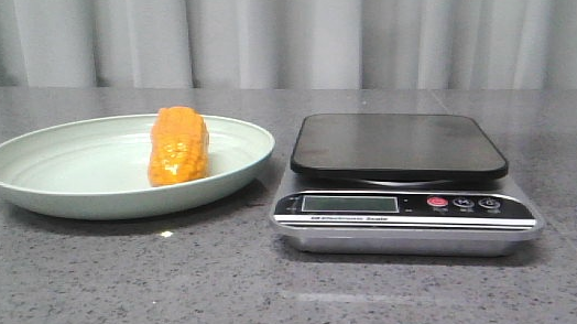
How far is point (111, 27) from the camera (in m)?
0.786
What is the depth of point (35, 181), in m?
0.397
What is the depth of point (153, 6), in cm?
71.8
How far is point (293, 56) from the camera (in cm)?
81.9
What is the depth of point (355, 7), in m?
0.720
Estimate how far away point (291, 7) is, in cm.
79.5
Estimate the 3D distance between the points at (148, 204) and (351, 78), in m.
0.506
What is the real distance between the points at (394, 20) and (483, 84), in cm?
16.3
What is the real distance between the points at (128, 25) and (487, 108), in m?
0.544
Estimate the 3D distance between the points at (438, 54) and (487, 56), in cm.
10.3
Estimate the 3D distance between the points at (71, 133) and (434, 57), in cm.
49.2
